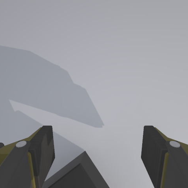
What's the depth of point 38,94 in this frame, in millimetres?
About 122mm.
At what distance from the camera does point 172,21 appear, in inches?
It's about 5.2in away.
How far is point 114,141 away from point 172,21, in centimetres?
approx 13.7cm
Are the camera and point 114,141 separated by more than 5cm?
yep
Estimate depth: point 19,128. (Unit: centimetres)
It's roughly 11.6cm from the lens.
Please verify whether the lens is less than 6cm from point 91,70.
nope
